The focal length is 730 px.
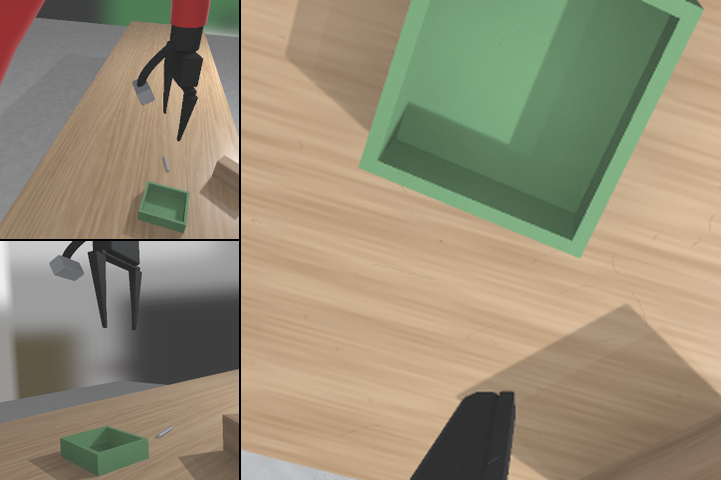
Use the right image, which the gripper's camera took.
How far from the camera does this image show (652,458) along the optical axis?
34.0 cm

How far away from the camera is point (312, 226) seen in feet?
1.068

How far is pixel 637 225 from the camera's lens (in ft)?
0.985

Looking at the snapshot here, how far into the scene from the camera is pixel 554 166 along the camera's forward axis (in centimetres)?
29.2

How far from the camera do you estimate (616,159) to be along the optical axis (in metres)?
0.259
